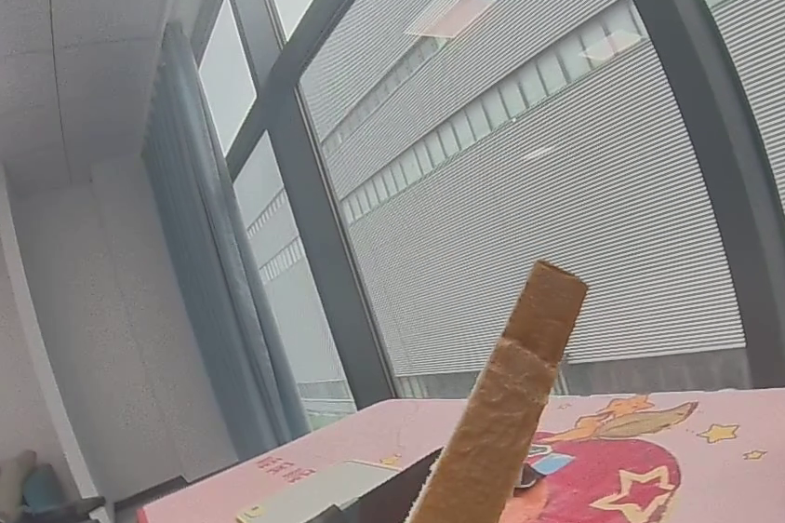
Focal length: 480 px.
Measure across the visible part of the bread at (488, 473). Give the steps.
True span ~ 1.2 cm
Edge pixels: (443, 452), (514, 486)
Span in pixels = sqrt((514 - 443)**2 + (486 - 452)**2) = 79 px
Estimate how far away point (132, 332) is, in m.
3.557
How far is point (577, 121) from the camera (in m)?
0.922
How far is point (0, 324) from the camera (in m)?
3.105
